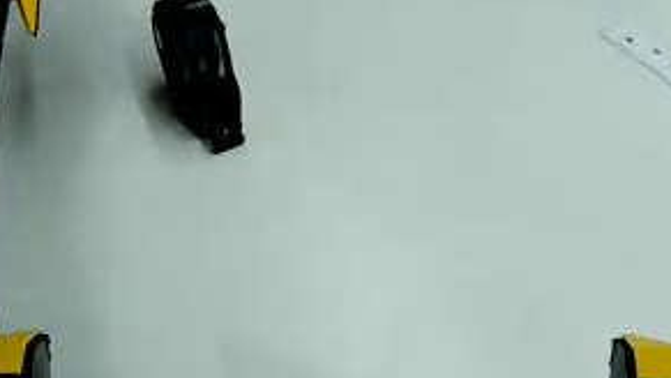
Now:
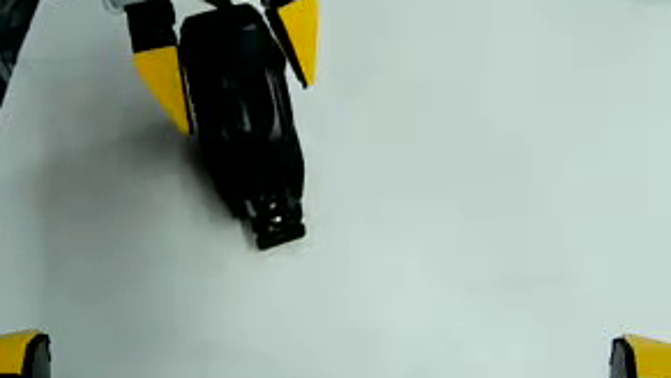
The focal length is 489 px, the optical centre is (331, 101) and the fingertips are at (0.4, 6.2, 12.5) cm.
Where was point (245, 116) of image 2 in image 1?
[202, 61]
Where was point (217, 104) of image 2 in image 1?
[182, 62]
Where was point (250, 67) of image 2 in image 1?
[203, 29]
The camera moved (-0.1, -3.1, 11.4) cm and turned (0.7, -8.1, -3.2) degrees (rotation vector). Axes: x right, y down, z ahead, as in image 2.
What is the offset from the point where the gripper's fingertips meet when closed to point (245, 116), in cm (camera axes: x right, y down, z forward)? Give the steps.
Same point in image 1: (202, 61)
Lens distortion: small
Corrected for the turn = (202, 61) rotated by (-0.7, 8.1, 3.2) degrees = (276, 63)
Disparity in y = 63 - 116 = -53 px
Pixels from centre = 63 - 101 = -38 px
Depth = (focal length * move down - pixels from centre * move ahead) / disparity = (489 * (-3.1) - (-38) * 11.4) / (-53) = (-1515.9 - (-433.2)) / (-53) = -1082.7 / (-53) = 20.4 cm
Right of the camera = (x - centre x) * depth / focal length = (245 - 331) * 20.4 / 489 = -3.6 cm
Down from the camera = (y - centre y) * depth / focal length = (116 - 101) * 20.4 / 489 = 0.6 cm
From the fingertips = (right, down, depth) - fingertips = (-3.6, 0.6, 20.4) - (0.4, 6.2, 12.5) = (-4.0, -5.6, 7.9) cm
Between the fingers? no
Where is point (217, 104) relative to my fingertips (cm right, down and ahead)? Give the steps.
Same point in image 1: (182, 62)
Lens distortion: too large to triangulate
Depth by eye: about 21.4 cm
Right of the camera = (x - centre x) * depth / focal length = (217 - 331) * 21.4 / 489 = -5.0 cm
Down from the camera = (y - centre y) * depth / focal length = (104 - 101) * 21.4 / 489 = 0.1 cm
From the fingertips = (right, down, depth) - fingertips = (-5.0, 0.1, 21.4) - (0.4, 6.2, 12.5) = (-5.4, -6.1, 8.9) cm
Between the fingers? no
